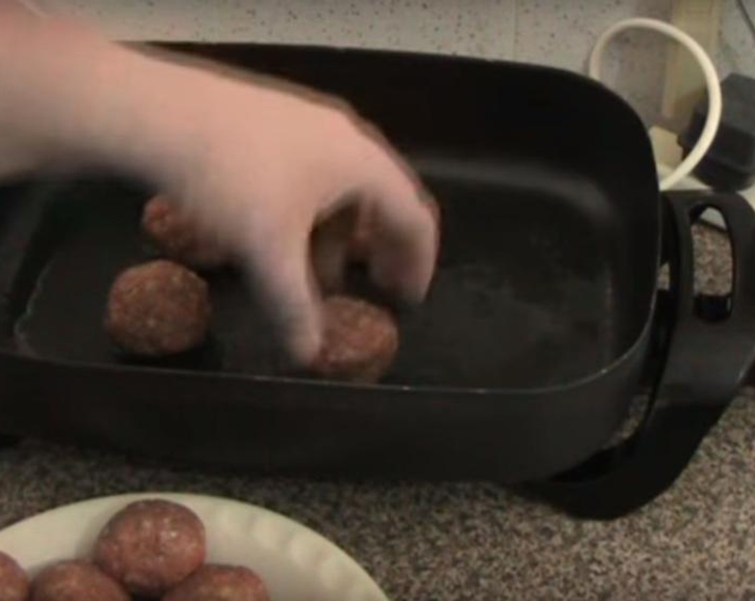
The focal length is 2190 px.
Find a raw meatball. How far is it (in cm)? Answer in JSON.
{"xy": [151, 547], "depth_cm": 90.9}
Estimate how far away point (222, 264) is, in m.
1.016
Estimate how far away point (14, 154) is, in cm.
76.7
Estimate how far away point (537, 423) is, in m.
0.880
